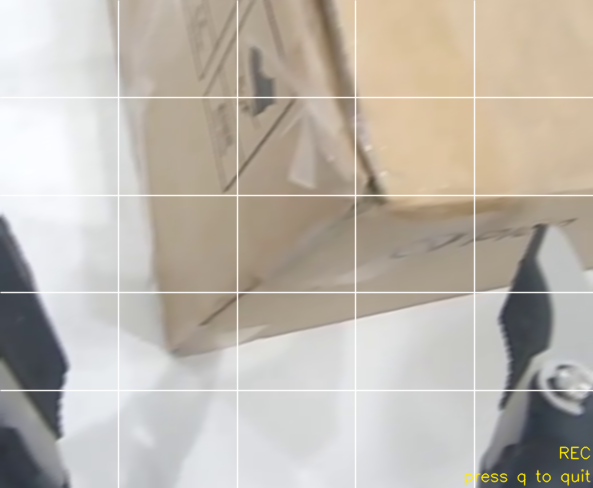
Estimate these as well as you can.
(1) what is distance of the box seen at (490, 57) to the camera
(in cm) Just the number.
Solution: 13.6
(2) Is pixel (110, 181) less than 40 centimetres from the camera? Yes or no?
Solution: Yes
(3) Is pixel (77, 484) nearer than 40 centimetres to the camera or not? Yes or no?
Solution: Yes
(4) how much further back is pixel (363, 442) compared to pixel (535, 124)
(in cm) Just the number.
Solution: 12.0
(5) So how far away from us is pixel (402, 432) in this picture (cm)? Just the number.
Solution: 26.7
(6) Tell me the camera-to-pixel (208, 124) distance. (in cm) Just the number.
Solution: 17.0
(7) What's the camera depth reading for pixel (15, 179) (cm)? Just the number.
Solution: 22.9
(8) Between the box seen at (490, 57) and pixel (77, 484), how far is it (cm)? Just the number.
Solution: 20.3
